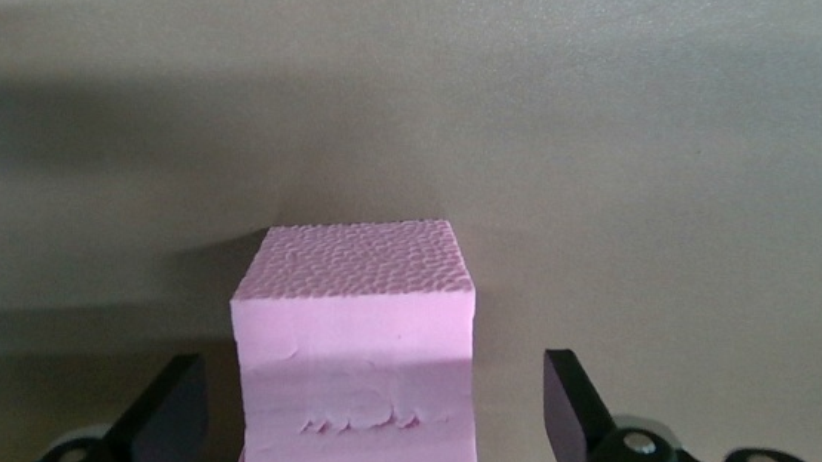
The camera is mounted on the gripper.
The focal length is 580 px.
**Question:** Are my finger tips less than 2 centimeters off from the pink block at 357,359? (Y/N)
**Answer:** N.

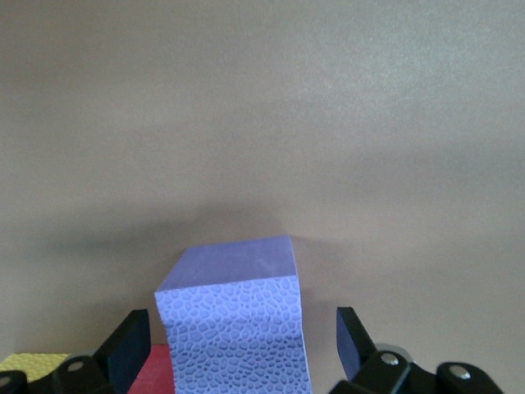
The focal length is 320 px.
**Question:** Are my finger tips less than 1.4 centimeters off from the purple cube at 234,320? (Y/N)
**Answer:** N.

